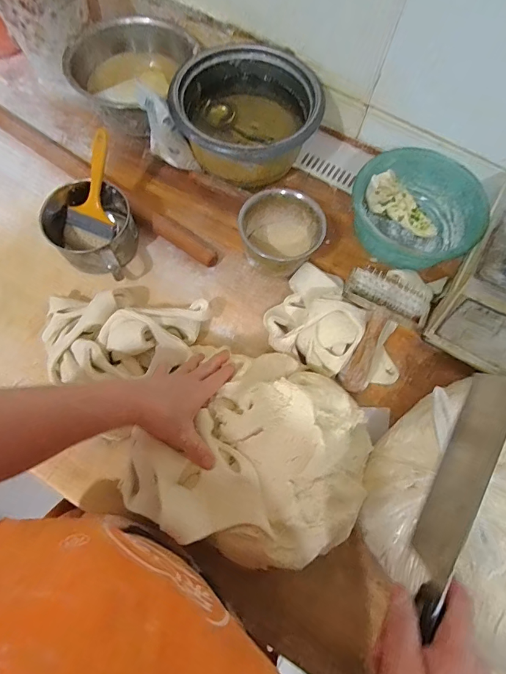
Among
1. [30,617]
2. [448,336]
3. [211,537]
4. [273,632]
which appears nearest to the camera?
[30,617]

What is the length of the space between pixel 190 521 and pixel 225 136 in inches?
25.48

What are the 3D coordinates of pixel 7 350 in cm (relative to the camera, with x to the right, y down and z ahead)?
(-38.3, 2.1, 57.8)

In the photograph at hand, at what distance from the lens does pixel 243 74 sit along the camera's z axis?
26.56 inches

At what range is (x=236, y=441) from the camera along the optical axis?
0.440 m

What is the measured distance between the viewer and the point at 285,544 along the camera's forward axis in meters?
0.413

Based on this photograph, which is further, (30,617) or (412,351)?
(412,351)

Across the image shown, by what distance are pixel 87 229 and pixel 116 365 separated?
0.883ft

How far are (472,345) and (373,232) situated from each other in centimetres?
23.0

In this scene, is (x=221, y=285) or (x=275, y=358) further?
(x=221, y=285)

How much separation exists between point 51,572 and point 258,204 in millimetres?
549

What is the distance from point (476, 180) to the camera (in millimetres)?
617

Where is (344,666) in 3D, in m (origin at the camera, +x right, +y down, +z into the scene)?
(0.112, 0.403, 0.454)

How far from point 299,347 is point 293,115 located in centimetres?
43.9

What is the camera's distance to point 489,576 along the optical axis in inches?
16.43

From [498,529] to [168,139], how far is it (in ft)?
2.399

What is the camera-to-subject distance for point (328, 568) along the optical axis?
0.500 meters

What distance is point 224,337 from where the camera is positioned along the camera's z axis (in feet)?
1.941

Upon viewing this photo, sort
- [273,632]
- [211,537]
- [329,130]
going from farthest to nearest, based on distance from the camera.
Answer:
[329,130]
[273,632]
[211,537]

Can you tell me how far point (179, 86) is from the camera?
62.7 cm

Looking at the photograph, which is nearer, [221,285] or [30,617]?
[30,617]

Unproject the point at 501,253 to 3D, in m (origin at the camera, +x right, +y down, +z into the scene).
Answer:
(0.353, -0.119, 0.529)

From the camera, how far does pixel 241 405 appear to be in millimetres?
461
